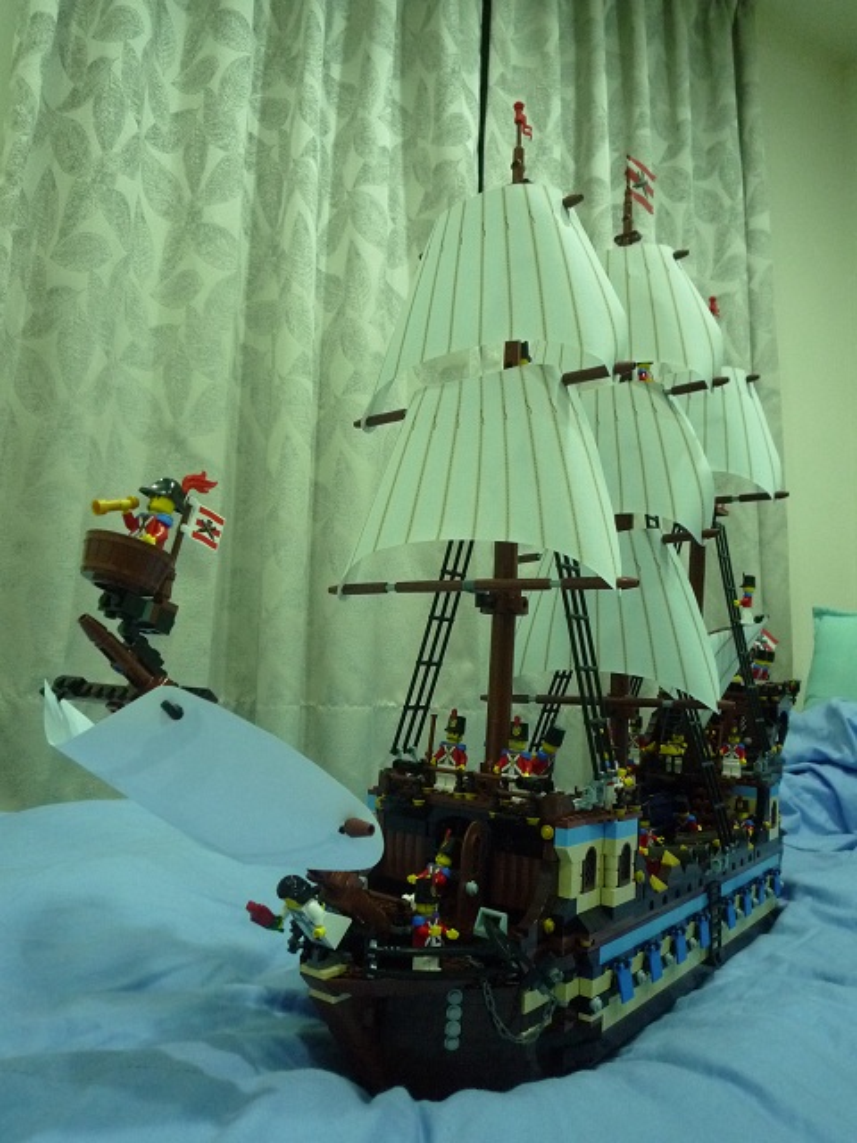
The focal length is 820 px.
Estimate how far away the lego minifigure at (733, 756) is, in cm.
74.9
